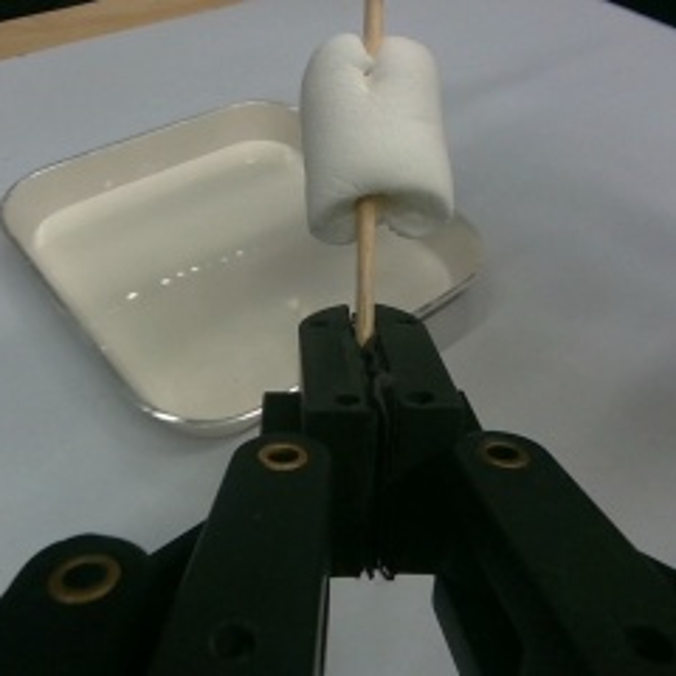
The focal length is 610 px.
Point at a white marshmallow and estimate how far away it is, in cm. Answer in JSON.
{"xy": [376, 147], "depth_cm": 12.2}
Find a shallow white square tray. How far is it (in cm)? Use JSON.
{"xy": [156, 226], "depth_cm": 26.1}
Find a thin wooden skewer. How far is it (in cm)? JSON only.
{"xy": [370, 207], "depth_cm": 12.4}
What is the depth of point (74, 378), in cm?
21.0
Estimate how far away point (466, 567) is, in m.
0.07
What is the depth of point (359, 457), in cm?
7.9
